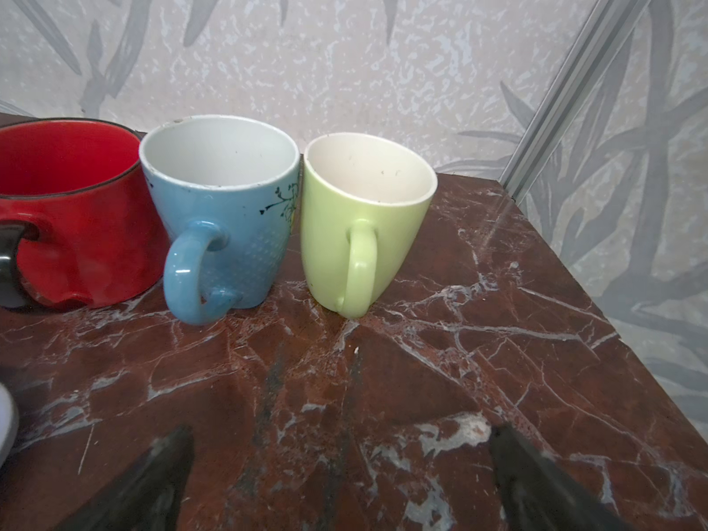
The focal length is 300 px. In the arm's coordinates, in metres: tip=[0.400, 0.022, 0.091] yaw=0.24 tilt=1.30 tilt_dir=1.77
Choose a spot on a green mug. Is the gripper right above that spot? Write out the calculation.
Green mug: at (362, 220)
Where the gripper would land: (310, 505)
Error right in the image ≈ 0.012 m
Error up in the image ≈ 0.096 m
Image right, in the arm's axes = (cos(yaw), sin(yaw)) = (cos(0.24), sin(0.24)) = (0.971, 0.238)
Image up, in the arm's axes = (-sin(yaw), cos(yaw)) = (-0.238, 0.971)
Move = error right × image right + error up × image up = 0.012 × (0.971, 0.238) + 0.096 × (-0.238, 0.971) = (-0.011, 0.096) m
Goal = tip + move = (0.400, 0.022) + (-0.011, 0.096) = (0.389, 0.118) m
Distance to move = √((-0.011)² + 0.096²) = 0.097 m
Lined up (within 0.02 m)? 0.097 ≥ 0.02, so no
